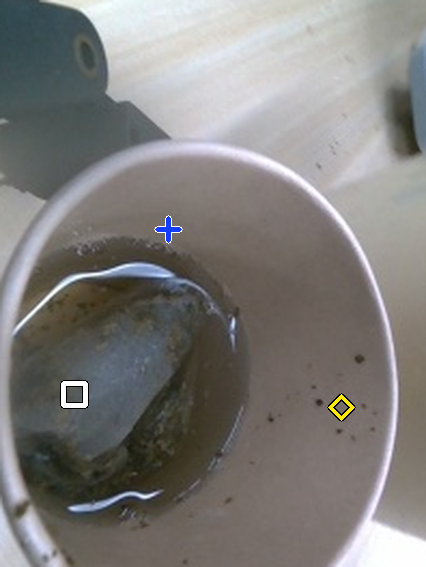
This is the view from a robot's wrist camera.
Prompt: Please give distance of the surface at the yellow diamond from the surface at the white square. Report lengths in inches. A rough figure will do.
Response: A straight line from the surface at the yellow diamond to the surface at the white square would be 2 inches long.

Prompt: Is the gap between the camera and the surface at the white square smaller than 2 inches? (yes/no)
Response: no

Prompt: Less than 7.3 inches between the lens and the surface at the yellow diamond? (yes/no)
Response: yes

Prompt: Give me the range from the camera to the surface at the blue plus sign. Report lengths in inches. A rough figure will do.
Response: The surface at the blue plus sign is at a depth of 4 inches.

